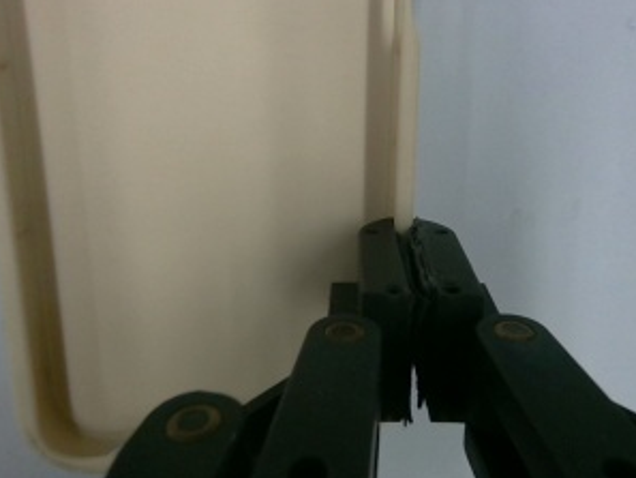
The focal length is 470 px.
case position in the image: 189,189
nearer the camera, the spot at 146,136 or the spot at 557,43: the spot at 146,136
